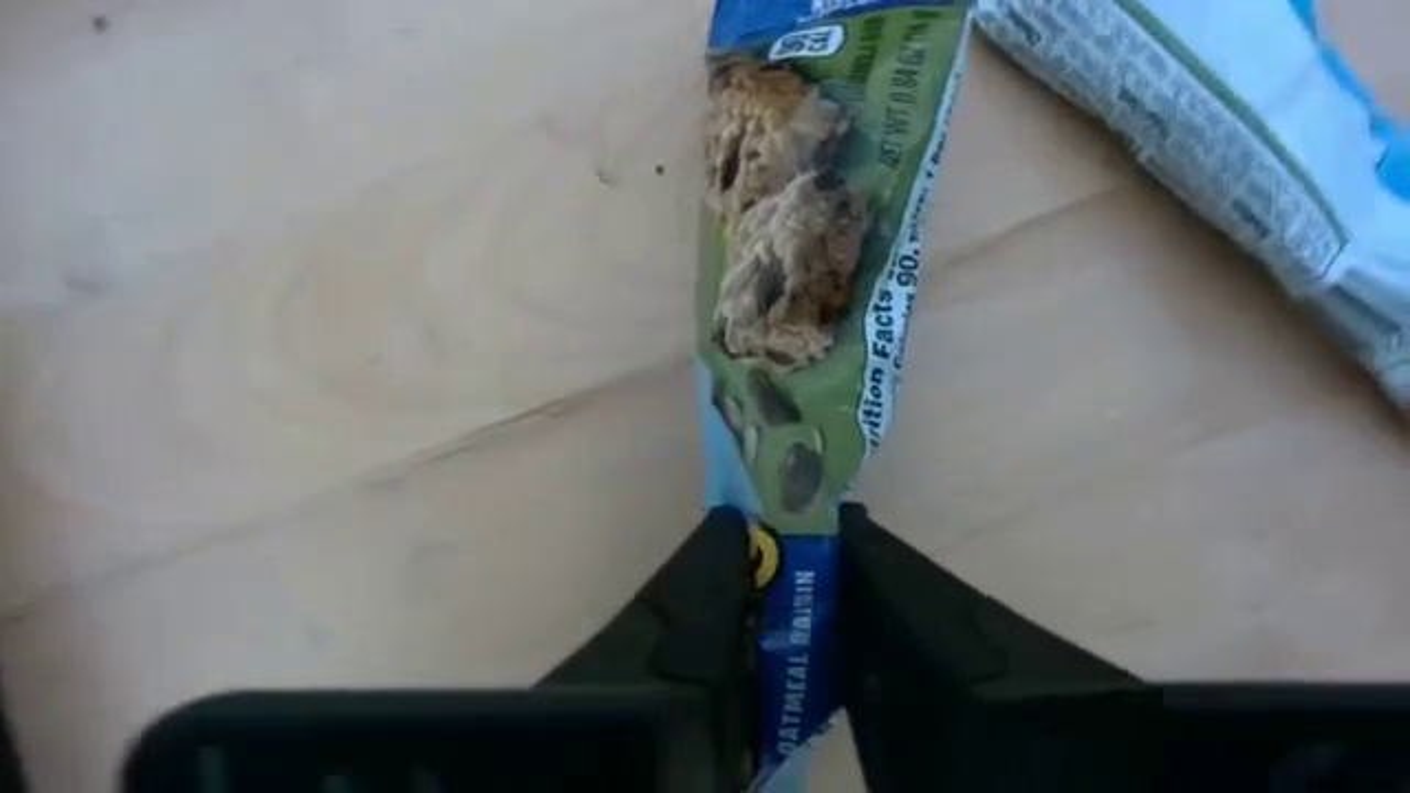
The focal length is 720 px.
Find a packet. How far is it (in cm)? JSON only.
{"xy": [833, 69], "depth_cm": 9.3}
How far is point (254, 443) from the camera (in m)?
0.114
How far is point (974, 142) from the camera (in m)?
0.124
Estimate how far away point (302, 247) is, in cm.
11.7
